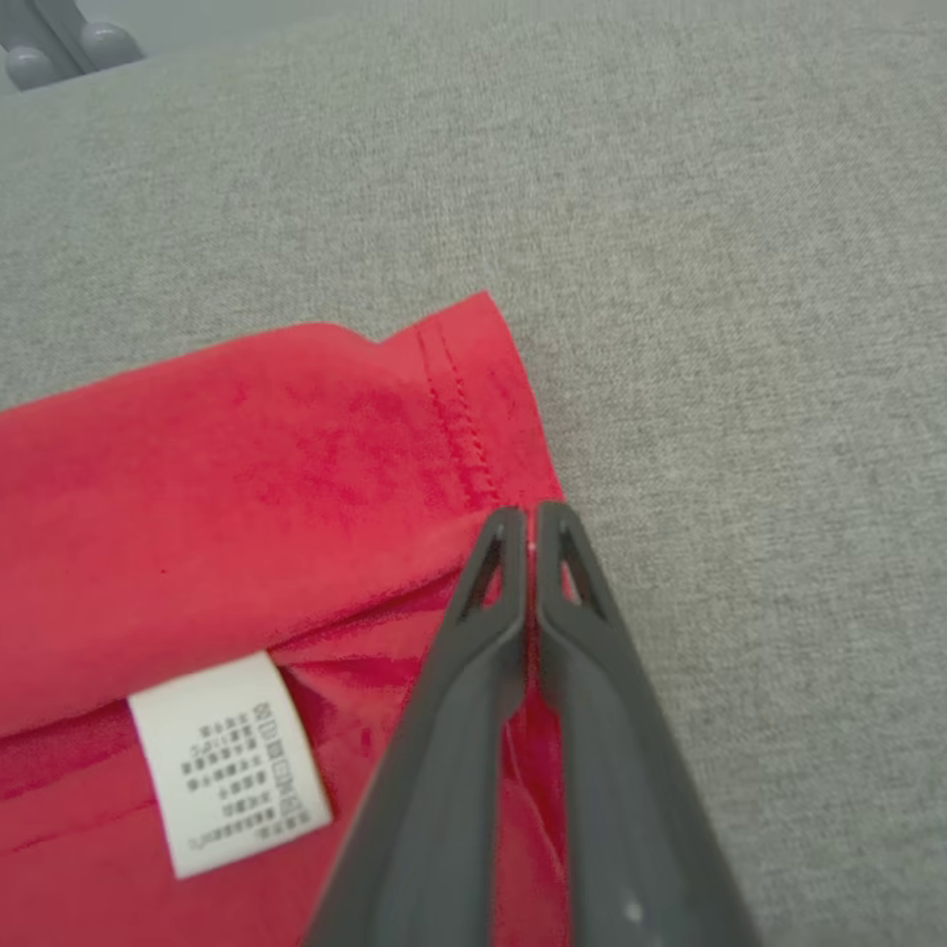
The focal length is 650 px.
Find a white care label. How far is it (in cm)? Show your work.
Location: (240, 793)
Edge pixels: (198, 672), (256, 853)
Size in pixels = sqrt((256 - 198)^2 + (853 - 672)^2) = 190 px
Physical size ≈ 3.1 cm
Depth = focal length * physical size / size in pixels = 650 * 3.1 / 190 = 10.6 cm
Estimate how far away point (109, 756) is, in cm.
11.6
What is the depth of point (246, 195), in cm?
18.3
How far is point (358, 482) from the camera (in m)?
0.12
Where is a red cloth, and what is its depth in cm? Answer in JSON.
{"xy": [217, 508], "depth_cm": 12.2}
